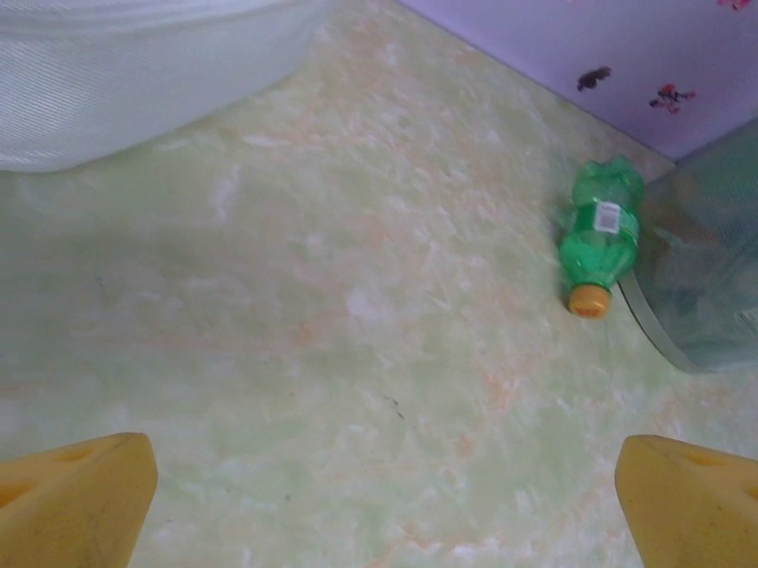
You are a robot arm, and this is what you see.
Input: For my lab report, what is the width of the orange cap?
A) 0.067 m
B) 0.014 m
C) 0.006 m
D) 0.031 m
Output: D
Input: I'd like to know the width of the bottle.
A) 0.027 m
B) 0.215 m
C) 0.054 m
D) 0.108 m
Output: C
Input: Can you measure the orange cap at column 588, row 301 to the bottle at column 598, row 251?
A) 0.071 m
B) 0.045 m
C) 0.178 m
D) 0.112 m
Output: B
